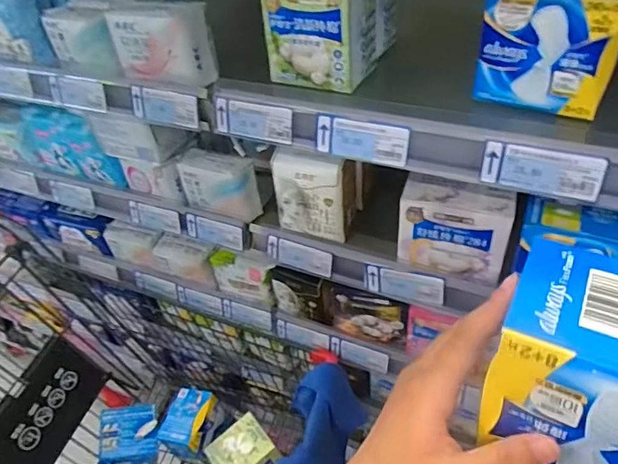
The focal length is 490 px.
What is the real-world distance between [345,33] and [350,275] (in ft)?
0.976

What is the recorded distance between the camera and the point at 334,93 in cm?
54.2

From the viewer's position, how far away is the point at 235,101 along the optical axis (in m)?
0.526

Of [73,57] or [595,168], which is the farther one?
[73,57]

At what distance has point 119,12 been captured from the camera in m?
0.534

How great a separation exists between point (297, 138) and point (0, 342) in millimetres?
1894

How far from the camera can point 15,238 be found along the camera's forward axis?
3.419 ft

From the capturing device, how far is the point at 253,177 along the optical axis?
67.0 centimetres

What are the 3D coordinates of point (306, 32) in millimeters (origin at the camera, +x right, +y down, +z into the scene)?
(-3, -203, 497)

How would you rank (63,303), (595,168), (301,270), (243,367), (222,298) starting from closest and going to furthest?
(595,168) → (301,270) → (222,298) → (243,367) → (63,303)

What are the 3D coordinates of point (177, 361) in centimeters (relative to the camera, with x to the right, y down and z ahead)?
(-30.5, 30.0, 115.3)

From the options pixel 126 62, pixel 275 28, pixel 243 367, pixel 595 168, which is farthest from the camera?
pixel 243 367

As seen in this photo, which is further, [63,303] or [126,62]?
[63,303]

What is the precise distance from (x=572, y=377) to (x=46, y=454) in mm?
1038

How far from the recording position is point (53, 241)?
3.334ft

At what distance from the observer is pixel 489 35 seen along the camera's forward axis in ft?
1.445

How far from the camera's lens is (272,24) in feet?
1.673

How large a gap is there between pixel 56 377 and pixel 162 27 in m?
0.781

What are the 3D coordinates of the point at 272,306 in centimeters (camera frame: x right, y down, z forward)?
(-6.0, 12.3, 82.0)

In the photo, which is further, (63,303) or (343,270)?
(63,303)

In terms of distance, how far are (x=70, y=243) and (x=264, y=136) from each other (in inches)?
26.21

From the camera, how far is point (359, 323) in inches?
29.41

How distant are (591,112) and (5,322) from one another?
6.076 feet
